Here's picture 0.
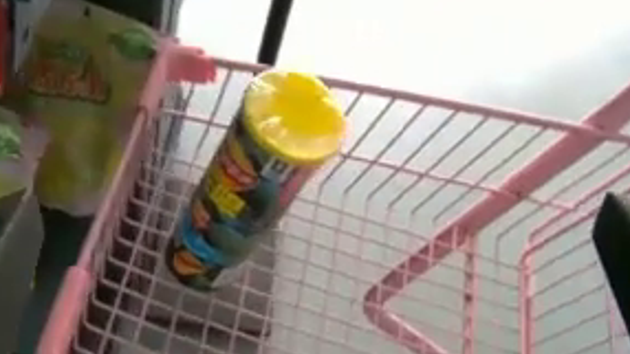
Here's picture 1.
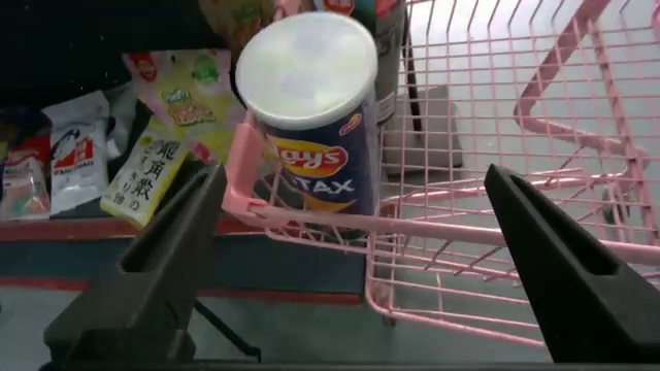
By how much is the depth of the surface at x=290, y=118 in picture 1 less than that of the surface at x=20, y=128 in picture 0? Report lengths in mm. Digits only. 381
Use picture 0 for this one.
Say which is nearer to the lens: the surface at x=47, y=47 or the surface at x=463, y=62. surface at x=47, y=47
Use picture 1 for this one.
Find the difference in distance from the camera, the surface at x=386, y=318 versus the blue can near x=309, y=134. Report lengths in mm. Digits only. 667
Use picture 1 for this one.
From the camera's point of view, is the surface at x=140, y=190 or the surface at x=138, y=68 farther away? surface at x=140, y=190
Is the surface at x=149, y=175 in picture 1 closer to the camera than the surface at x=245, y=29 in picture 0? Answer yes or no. Yes.
